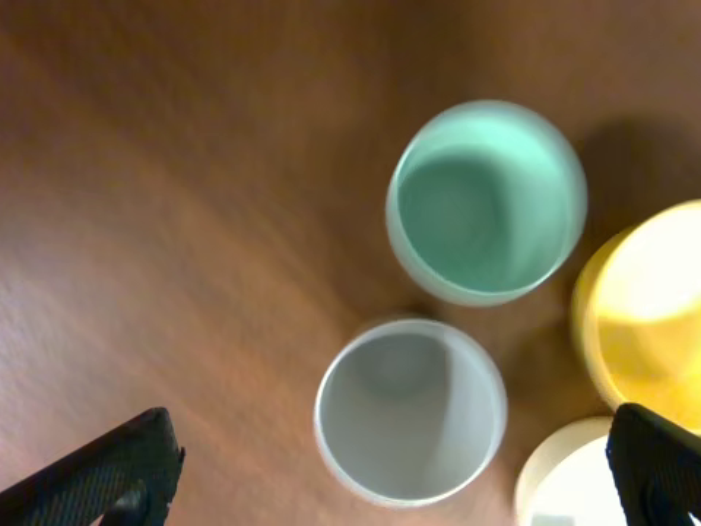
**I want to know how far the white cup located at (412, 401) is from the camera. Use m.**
0.280

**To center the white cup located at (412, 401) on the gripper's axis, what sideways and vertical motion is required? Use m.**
0.008 to the right / 0.124 down

